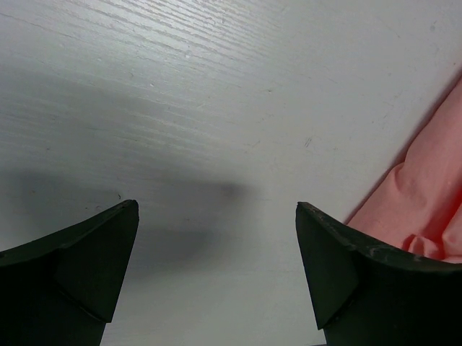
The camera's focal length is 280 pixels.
> How far is it, along the gripper's heading, from the fingertips to the fabric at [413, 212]?
Options: 0.01 m | 0.03 m | 0.04 m | 0.02 m
0.04 m
> Side offset from my fingertips to the fabric?
Options: left: 0.16 m | right: 0.16 m
right: 0.16 m
